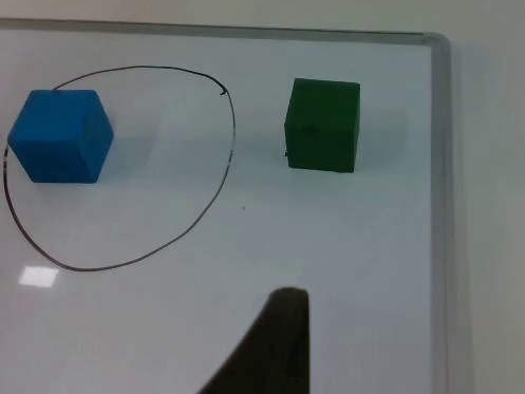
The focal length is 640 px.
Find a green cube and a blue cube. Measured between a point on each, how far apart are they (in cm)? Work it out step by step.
Green cube: at (322, 124), depth ~ 44.9 cm
Blue cube: at (60, 135), depth ~ 45.0 cm
Offset in the image plane ~ 18.2 cm
Depth offset = 45.0 - 44.9 = 0.1 cm
Straight-line distance = sqrt(offset in the image plane**2 + depth offset**2) = sqrt(18.2**2 + 0.1**2) = 18.2 cm
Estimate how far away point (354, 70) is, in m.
0.563
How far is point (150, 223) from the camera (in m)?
0.461
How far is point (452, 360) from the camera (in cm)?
38.7
